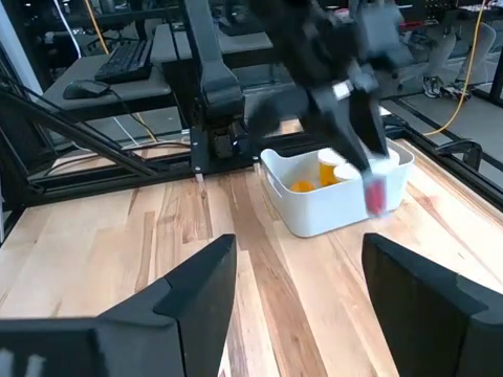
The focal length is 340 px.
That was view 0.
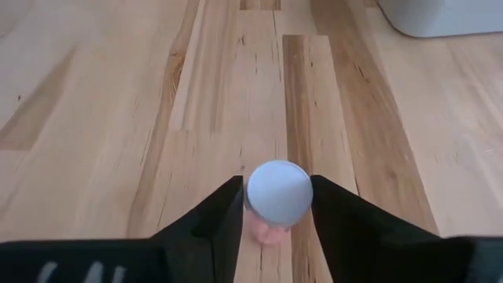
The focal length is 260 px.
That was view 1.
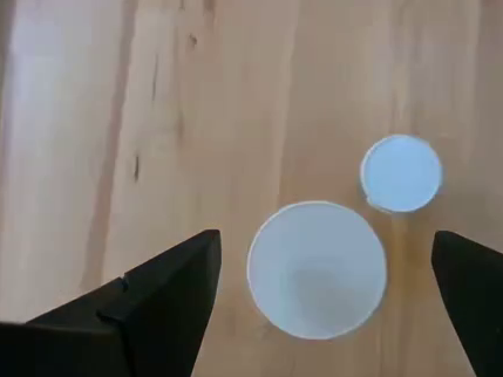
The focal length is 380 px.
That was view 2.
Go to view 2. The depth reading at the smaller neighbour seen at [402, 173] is 4.8 inches.
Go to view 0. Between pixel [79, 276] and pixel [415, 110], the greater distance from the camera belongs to pixel [415, 110].
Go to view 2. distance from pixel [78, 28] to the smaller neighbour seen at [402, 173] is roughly 7.8 inches
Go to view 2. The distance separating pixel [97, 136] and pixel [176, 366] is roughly 6.5 inches.
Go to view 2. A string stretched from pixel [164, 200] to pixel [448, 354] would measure 6.3 inches.
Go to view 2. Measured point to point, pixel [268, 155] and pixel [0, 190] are 6.0 inches apart.
